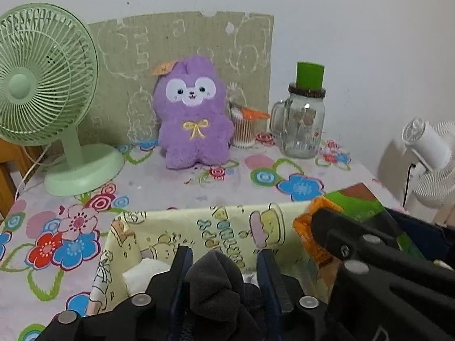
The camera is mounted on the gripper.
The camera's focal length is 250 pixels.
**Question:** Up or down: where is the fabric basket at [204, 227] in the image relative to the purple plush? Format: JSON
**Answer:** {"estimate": "down"}

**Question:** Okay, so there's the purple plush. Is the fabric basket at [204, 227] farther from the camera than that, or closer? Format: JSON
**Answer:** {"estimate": "closer"}

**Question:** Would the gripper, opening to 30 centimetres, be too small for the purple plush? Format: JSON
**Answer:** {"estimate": false}

